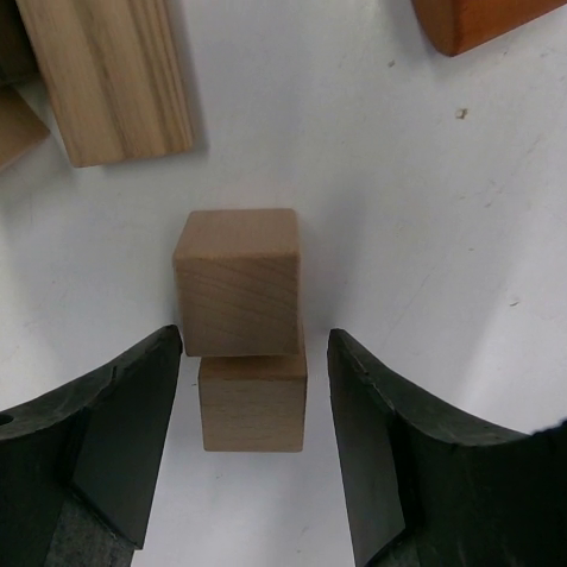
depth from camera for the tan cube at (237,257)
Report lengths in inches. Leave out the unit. 4.3
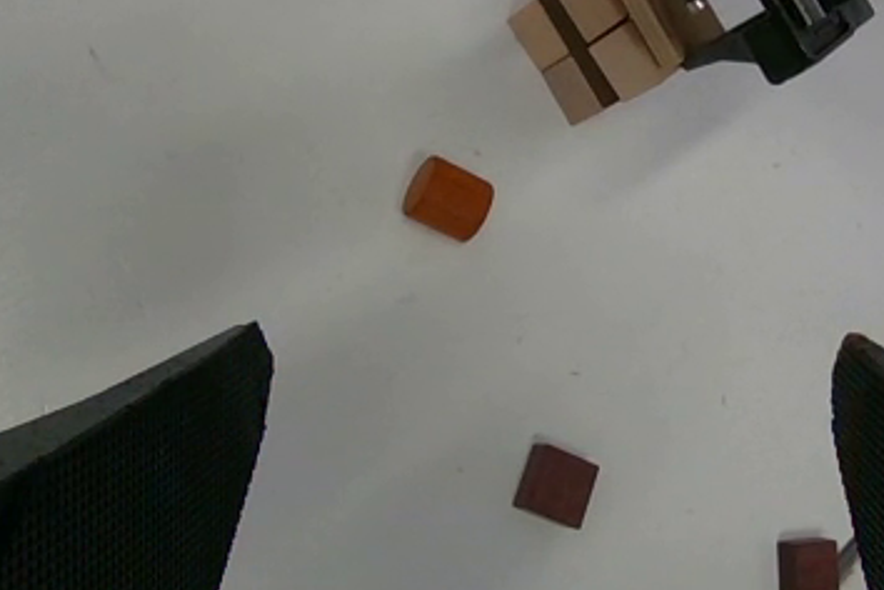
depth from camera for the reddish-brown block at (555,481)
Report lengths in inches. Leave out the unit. 17.2
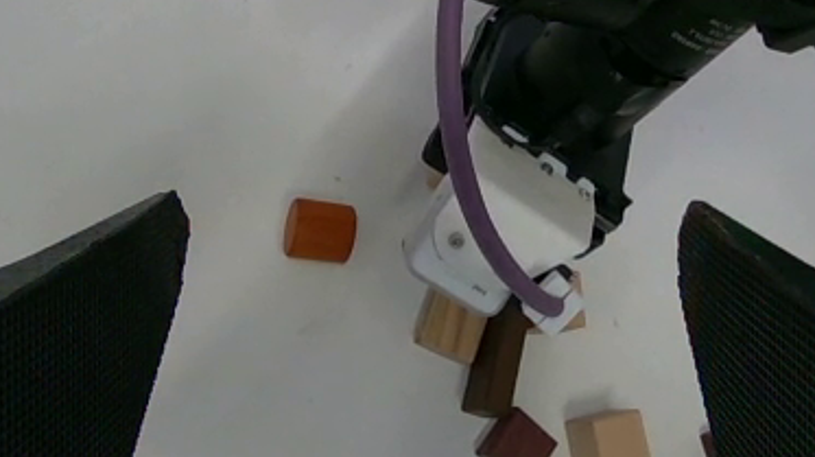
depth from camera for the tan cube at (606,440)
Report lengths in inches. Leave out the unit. 17.0
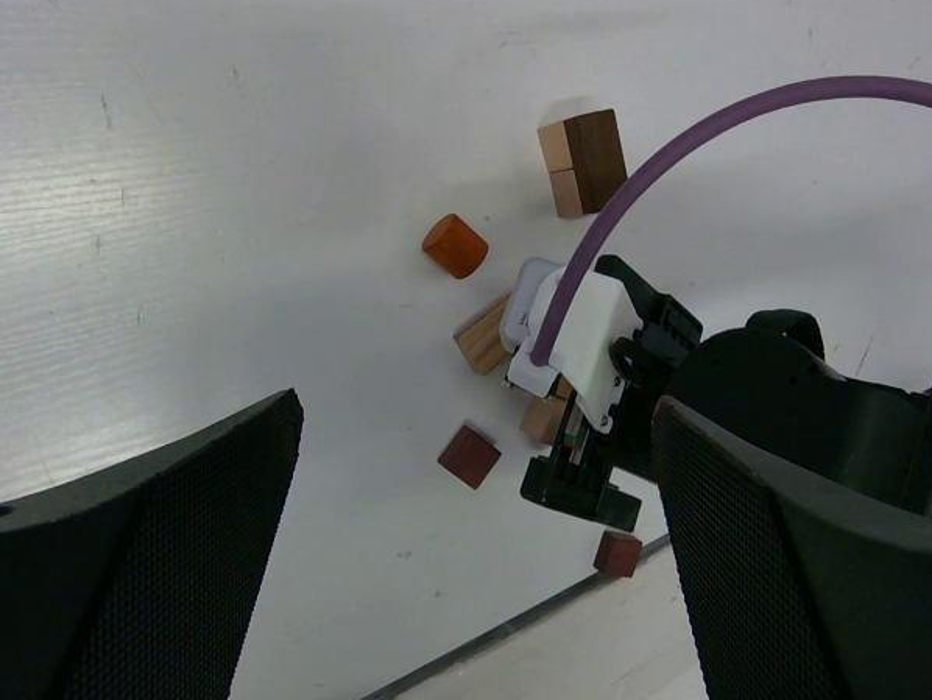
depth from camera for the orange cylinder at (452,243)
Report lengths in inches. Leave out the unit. 14.2
